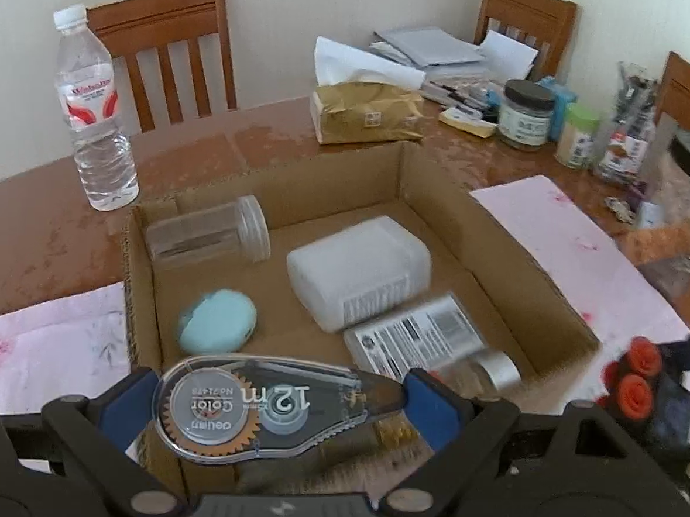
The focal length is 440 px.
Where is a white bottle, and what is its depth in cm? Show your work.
Location: (357, 266)
Edge pixels: (343, 229), (380, 315)
Size in pixels = sqrt((380 - 343)**2 + (315 - 229)**2) = 94 px
Real size ~ 6.6 cm
Depth = focal length * real size / size in pixels = 440 * 6.6 / 94 = 30.9 cm
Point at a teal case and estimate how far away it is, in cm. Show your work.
Location: (216, 320)
Edge pixels: (178, 321), (256, 321)
Size in pixels = 256 - 178 = 78 px
Real size ~ 5.2 cm
Depth = focal length * real size / size in pixels = 440 * 5.2 / 78 = 29.3 cm
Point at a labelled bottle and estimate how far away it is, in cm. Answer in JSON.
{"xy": [421, 337], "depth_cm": 27.3}
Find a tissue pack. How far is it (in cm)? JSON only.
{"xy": [366, 114], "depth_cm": 48.4}
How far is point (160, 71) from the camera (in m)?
1.056
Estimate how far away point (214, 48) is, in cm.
107.2
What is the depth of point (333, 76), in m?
0.484
